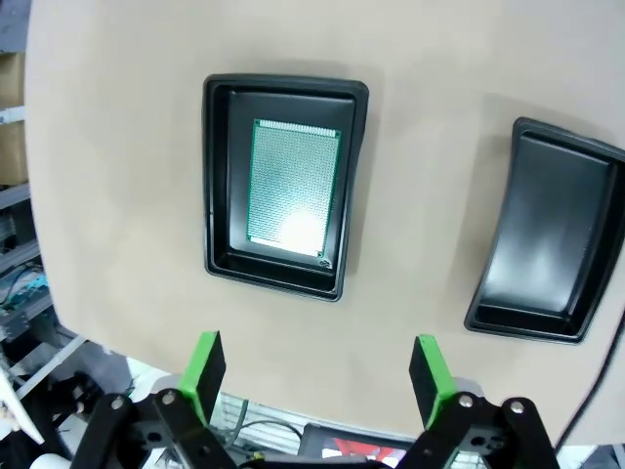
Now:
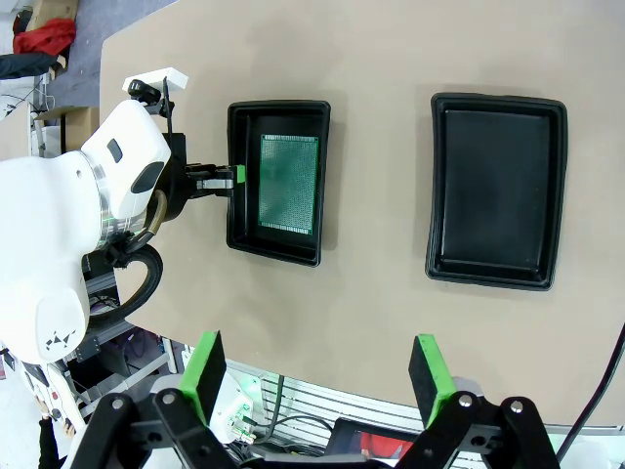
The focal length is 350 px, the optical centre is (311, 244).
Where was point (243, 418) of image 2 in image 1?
hidden
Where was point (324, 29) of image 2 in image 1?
out of view
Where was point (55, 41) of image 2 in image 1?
out of view
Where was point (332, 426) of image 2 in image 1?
[301, 430]
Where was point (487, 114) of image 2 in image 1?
[560, 148]
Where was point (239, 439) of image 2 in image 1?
hidden
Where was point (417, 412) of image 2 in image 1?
[394, 420]
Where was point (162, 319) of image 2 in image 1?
[108, 332]
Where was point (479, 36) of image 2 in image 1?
[566, 53]
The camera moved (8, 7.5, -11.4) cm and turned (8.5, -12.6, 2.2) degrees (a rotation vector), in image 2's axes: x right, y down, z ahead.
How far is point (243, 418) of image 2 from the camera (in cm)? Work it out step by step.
Match in image 1: hidden, so can't triangulate
Depth ≈ 72.5 cm
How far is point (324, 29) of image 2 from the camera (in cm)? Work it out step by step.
Match in image 1: out of view, so can't triangulate
Depth ≈ 36.2 cm
